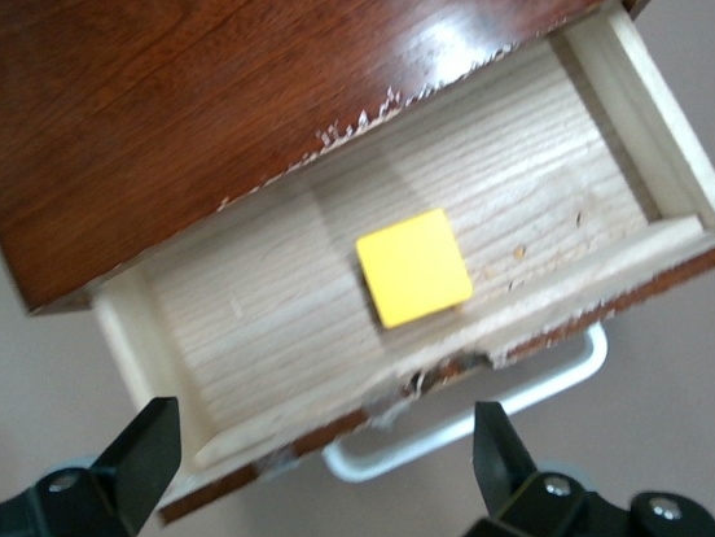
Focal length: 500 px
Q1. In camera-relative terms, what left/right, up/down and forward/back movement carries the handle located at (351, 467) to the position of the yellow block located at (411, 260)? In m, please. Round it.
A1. 0.03 m right, 0.12 m up, 0.01 m back

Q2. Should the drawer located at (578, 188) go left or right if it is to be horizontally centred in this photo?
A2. left

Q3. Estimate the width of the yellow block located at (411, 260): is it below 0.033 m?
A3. nope

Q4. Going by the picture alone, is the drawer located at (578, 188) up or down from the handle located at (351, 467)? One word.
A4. up

